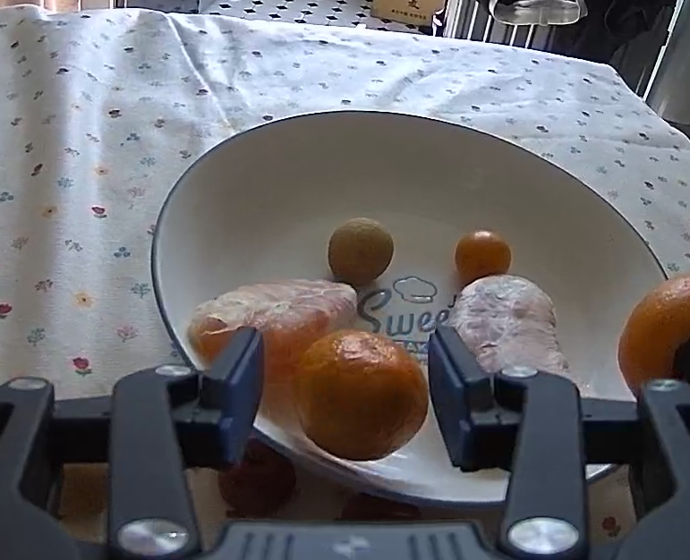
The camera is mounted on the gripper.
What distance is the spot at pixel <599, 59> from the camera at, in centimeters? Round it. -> Approximately 111 centimeters.
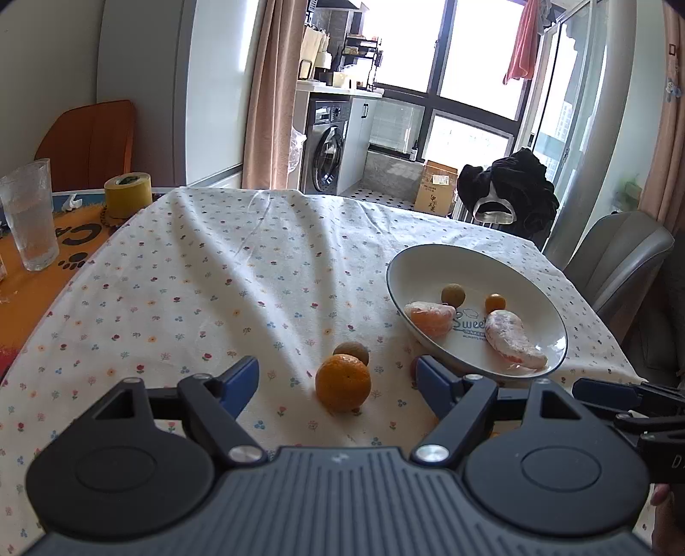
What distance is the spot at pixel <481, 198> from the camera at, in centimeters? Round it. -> Approximately 115 centimeters.
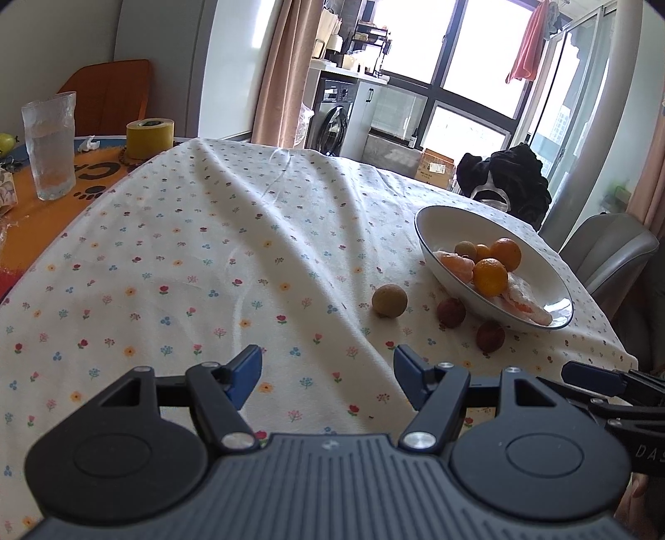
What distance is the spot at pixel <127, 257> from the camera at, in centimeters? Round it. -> Approximately 21 centimeters.
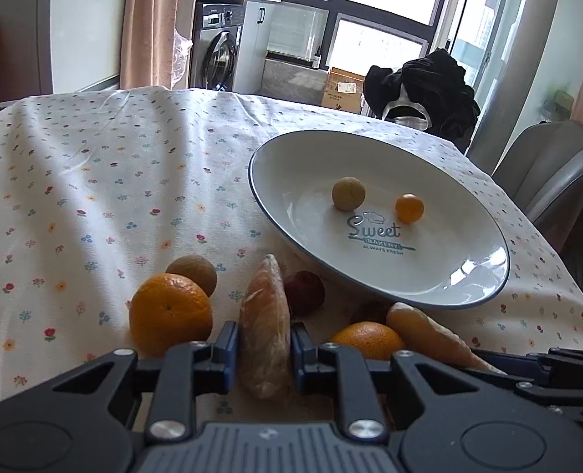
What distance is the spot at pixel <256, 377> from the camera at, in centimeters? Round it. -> Approximately 11 centimeters.
